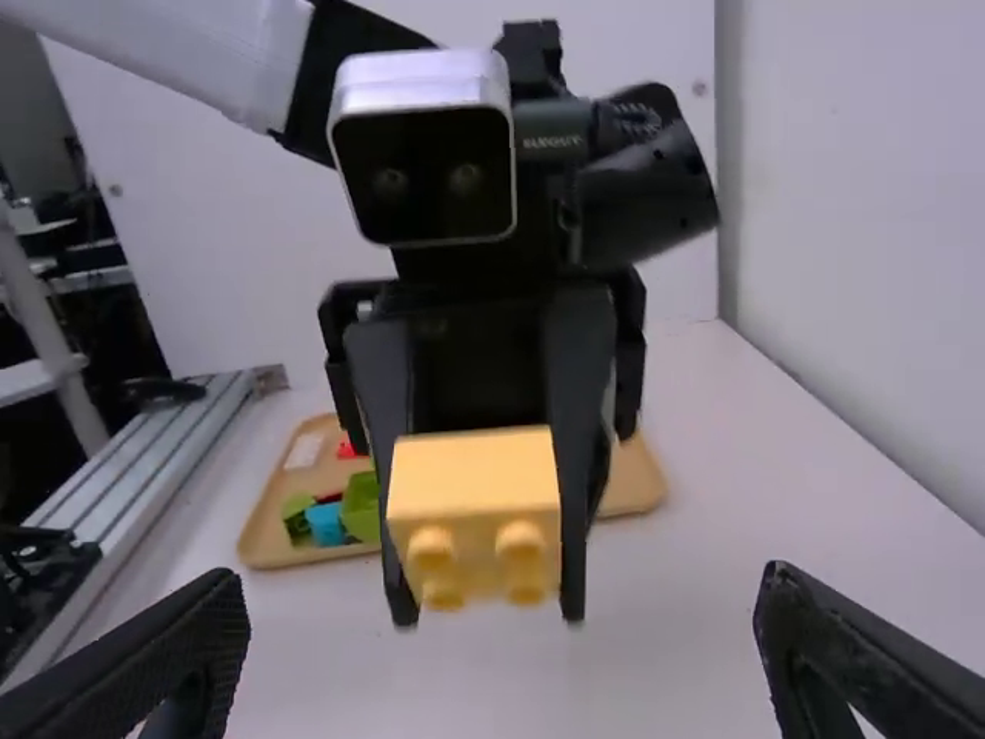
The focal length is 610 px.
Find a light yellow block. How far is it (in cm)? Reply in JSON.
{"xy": [473, 504], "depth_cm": 10.9}
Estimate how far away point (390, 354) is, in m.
0.16
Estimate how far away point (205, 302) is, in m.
0.83
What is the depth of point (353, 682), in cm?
39.4
